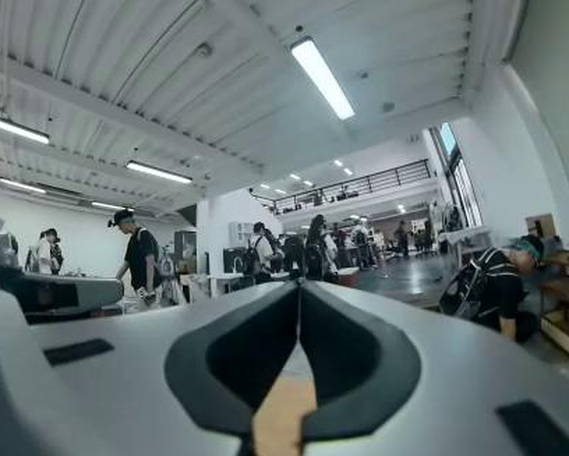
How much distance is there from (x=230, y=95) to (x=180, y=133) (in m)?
1.052

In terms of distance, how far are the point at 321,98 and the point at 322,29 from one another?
899 millimetres

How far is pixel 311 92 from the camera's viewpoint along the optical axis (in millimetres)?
2044

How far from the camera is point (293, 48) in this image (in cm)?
114.4

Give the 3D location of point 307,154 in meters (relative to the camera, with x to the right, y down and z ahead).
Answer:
(0.393, -1.260, 3.447)

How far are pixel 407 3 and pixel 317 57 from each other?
0.943m

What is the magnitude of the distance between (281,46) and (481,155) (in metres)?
3.099

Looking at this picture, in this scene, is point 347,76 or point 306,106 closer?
point 347,76

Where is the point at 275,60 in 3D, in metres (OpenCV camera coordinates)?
(-0.102, -1.465, 1.497)

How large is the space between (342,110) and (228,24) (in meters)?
1.378

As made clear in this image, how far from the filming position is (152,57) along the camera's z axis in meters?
1.322

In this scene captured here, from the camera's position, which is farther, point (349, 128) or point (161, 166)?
point (161, 166)

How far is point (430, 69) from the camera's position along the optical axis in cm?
162.4

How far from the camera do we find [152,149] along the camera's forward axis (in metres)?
2.922

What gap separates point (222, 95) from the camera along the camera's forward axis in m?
1.964

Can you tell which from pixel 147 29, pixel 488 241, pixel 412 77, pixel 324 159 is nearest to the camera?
pixel 147 29

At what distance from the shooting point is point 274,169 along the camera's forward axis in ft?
12.606

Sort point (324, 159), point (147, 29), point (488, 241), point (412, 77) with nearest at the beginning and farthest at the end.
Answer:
point (147, 29) < point (412, 77) < point (488, 241) < point (324, 159)

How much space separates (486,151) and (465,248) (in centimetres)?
142.2

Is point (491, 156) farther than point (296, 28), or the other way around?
point (491, 156)

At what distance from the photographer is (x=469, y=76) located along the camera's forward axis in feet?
5.020

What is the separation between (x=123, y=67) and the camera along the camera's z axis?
4.404 feet

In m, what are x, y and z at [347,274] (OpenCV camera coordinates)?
(0.835, 0.632, 2.795)
